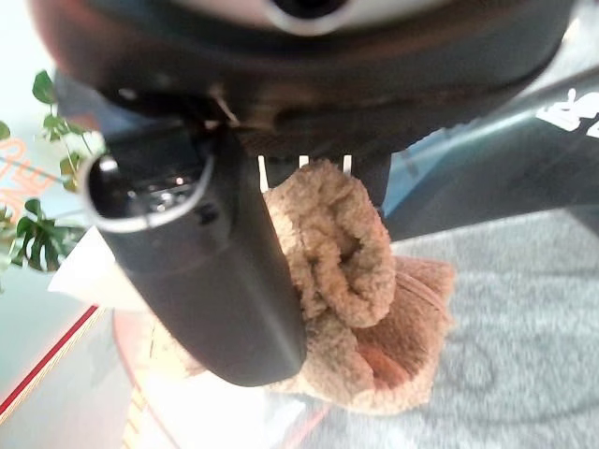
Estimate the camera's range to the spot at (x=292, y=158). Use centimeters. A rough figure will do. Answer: 10 cm
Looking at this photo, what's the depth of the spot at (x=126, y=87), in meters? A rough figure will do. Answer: 0.05 m
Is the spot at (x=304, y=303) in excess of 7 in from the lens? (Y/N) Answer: N
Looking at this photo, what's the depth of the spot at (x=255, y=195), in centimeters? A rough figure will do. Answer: 6 cm
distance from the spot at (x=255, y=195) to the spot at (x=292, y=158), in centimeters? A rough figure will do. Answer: 4 cm
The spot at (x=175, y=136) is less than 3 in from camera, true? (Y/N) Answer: Y
